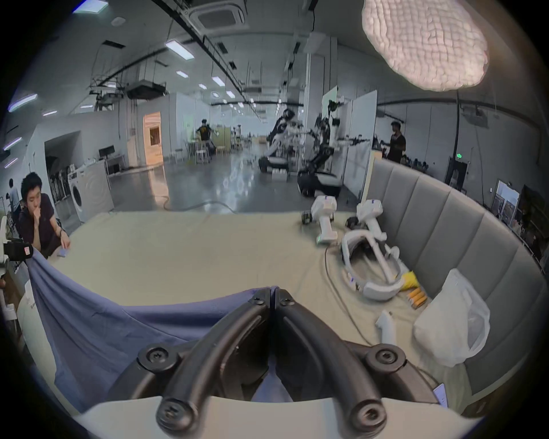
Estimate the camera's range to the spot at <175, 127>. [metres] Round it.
It's roughly 4.92m from the lens.
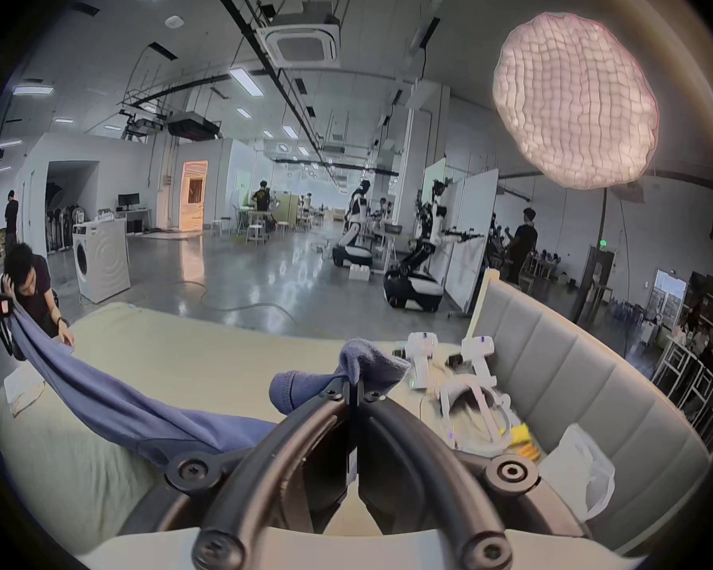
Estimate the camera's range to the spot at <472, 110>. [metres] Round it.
It's roughly 4.72m from the lens.
